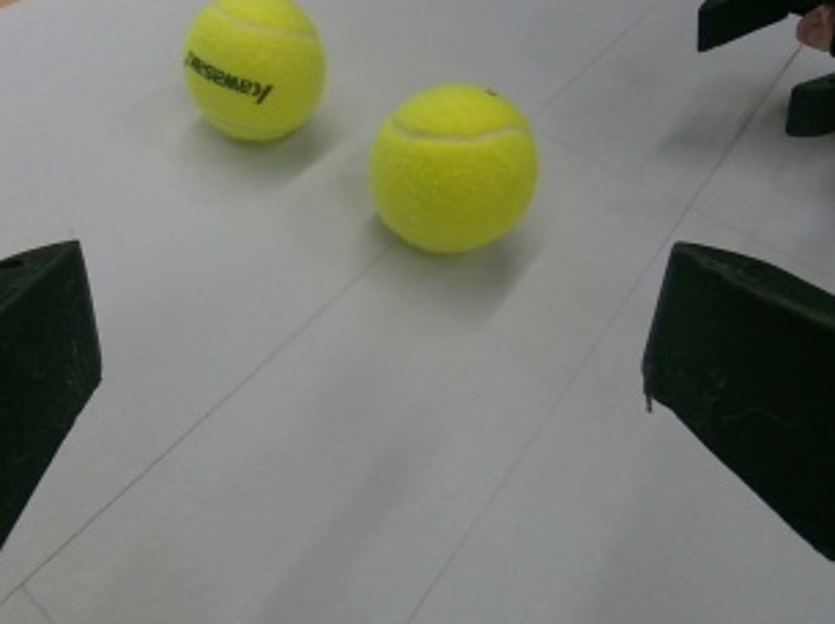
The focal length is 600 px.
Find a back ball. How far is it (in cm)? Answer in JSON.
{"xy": [253, 61], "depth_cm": 25.2}
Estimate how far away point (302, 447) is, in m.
0.20
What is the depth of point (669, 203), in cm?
29.1
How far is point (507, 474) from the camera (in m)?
0.20
